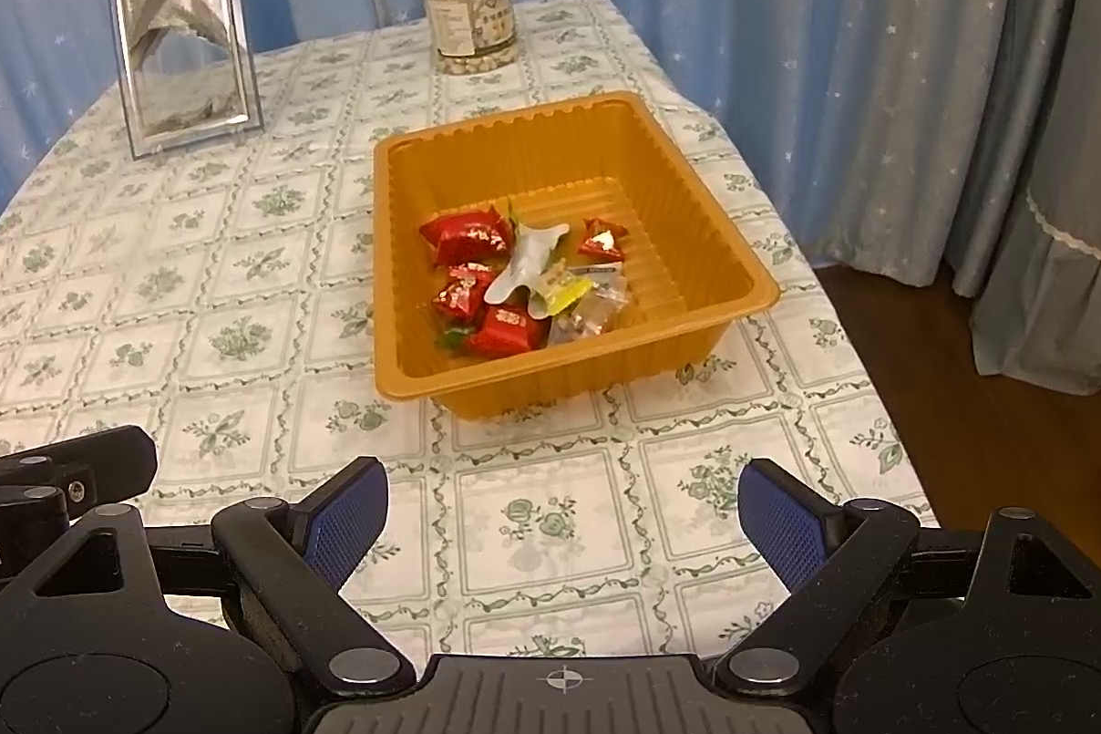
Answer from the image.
(1) Before I do anything, I need to know how wide the orange tray at (572, 161) is. Measure in centimeters. Just the number.
Solution: 21.5
(2) Can you see whether the orange tray at (572, 161) or the red packet at (602, 236) is farther from the camera?
Solution: orange tray
(3) Depth reading at the red candy at (456, 236) in centimeters? Just the number.
Solution: 46.9
